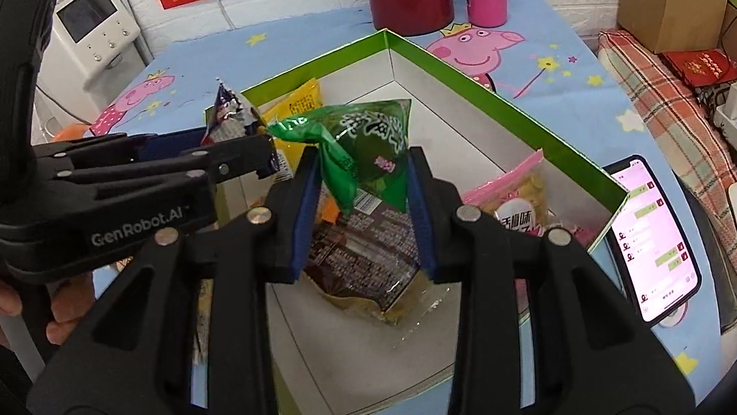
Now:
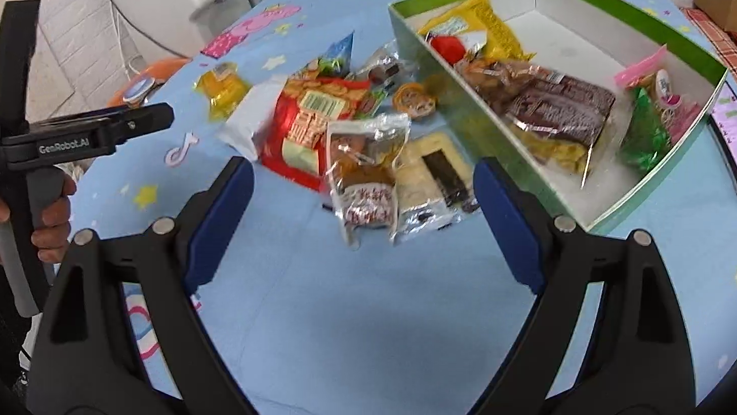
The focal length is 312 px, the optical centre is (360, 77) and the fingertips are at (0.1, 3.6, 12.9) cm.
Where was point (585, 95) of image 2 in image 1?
[396, 235]
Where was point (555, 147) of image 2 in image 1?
[348, 300]
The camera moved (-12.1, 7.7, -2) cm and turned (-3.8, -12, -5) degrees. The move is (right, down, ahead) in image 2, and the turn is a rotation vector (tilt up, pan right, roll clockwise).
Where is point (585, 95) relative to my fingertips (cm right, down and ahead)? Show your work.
In image 1: (396, 235)
Lens distortion: too large to triangulate
Estimated depth ≈ 19.5 cm
Right of the camera ≈ 17.4 cm
Down from the camera ≈ 1.4 cm
From the fingertips = (right, down, depth) - fingertips = (17.4, 1.4, 19.5) - (0.1, 3.6, 12.9) = (17.3, -2.2, 6.6) cm
Between the fingers? no
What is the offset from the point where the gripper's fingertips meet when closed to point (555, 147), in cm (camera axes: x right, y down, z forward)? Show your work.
In image 1: (348, 300)
Lens distortion: too large to triangulate
Estimated depth ≈ 18.4 cm
Right of the camera ≈ 13.7 cm
Down from the camera ≈ 5.0 cm
From the fingertips = (right, down, depth) - fingertips = (13.7, 5.0, 18.4) - (0.1, 3.6, 12.9) = (13.6, 1.4, 5.5) cm
Between the fingers? no
